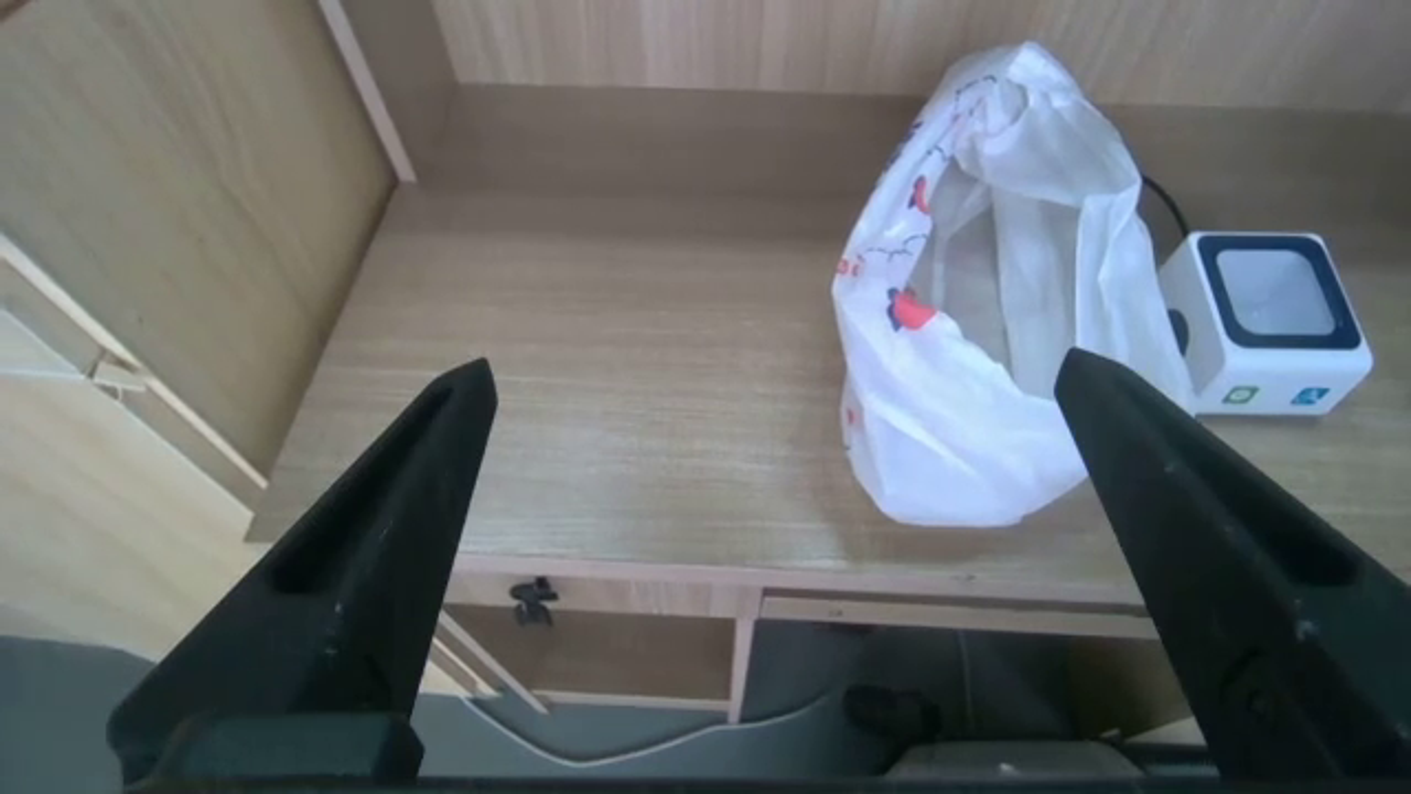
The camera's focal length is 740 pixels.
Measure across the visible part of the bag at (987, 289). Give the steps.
Actual span ≈ 28.3 cm
Edge pixels: (938, 88), (1040, 506)
Span in the image = √((1040 − 938)² + (506 − 88)²) = 430 px
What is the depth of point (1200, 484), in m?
0.09
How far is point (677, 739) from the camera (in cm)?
103.9
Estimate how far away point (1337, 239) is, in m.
0.59
